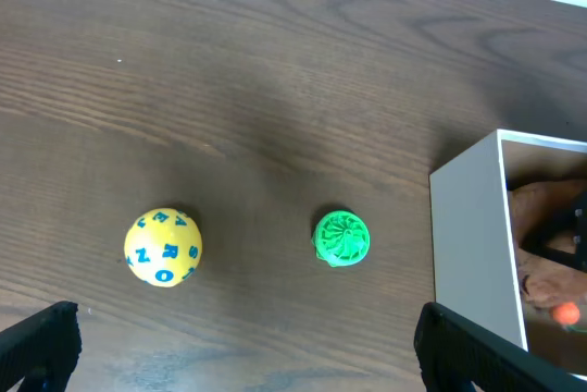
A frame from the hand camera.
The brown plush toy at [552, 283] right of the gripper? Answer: Yes.
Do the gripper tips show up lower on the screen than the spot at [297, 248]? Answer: Yes.
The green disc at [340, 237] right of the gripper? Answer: Yes.
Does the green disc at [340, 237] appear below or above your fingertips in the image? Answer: Above.
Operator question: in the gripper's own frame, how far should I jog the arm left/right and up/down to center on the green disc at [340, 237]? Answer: 9.0 cm right, 10.5 cm down.
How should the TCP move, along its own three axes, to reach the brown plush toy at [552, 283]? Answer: 26.4 cm right, 12.5 cm down, 16.5 cm forward.
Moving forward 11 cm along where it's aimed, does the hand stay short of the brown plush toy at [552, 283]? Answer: Yes.
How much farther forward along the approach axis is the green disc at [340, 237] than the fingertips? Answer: 20.5 cm.
